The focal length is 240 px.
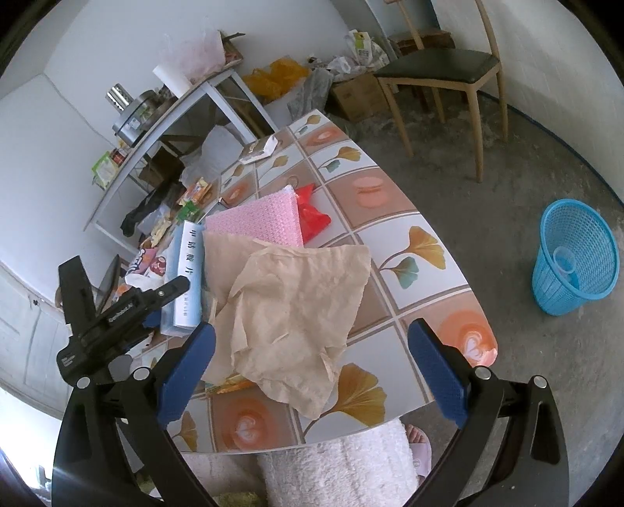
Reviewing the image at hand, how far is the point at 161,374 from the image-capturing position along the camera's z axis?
2.54 inches

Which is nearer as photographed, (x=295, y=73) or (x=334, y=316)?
(x=334, y=316)

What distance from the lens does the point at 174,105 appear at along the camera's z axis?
2.126ft

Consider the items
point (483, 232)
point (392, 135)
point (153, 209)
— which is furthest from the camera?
point (153, 209)

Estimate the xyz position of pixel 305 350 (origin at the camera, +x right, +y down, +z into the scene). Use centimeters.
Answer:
(-0.3, 7.3, 18.0)

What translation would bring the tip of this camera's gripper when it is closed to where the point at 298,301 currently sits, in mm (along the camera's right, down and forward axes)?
(-11, 3, 86)

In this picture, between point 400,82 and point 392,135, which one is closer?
point 400,82

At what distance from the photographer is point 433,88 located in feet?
2.607

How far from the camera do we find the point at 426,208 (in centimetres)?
75.9

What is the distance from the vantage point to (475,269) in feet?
1.862

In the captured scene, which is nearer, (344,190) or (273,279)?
(273,279)

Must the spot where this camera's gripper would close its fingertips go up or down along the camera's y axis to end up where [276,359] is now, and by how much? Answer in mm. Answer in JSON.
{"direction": "down", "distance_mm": 43}

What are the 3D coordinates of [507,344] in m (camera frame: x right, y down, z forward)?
(0.499, 0.219, 0.420)

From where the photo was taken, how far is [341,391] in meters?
0.152

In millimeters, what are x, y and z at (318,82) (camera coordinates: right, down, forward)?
(52, -986, 1092)

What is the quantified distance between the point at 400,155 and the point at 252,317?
1026 millimetres

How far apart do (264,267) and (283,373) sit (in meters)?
0.090

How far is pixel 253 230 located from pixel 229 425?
0.623 feet

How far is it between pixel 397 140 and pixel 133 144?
4.362ft

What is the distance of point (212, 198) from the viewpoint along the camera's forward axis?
1.605 feet

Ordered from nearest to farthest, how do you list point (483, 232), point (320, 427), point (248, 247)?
point (320, 427) < point (248, 247) < point (483, 232)

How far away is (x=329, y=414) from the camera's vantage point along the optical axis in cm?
14.6

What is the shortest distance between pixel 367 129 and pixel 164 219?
45.43 inches

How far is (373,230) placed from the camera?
0.222 m

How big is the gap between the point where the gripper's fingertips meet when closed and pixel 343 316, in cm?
6.1

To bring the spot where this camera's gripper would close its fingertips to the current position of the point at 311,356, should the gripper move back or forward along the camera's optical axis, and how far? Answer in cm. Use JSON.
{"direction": "forward", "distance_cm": 4.6}

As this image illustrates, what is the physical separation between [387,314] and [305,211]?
13.5 centimetres
